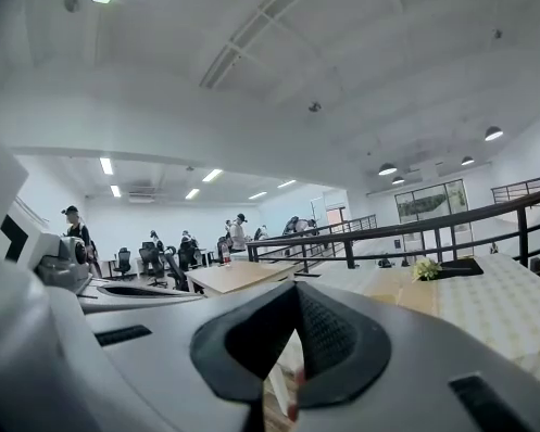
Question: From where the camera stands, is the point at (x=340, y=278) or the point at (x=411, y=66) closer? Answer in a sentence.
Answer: The point at (x=340, y=278) is closest.

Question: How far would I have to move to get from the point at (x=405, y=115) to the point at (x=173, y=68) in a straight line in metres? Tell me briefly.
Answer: Best guess: 5.12m.

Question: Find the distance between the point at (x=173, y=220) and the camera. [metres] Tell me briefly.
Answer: Close to 5.47m.

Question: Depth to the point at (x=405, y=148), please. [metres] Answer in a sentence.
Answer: The camera is 4.21m from the point at (x=405, y=148).

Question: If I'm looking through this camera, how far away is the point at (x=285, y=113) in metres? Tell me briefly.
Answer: About 3.13m from the camera.

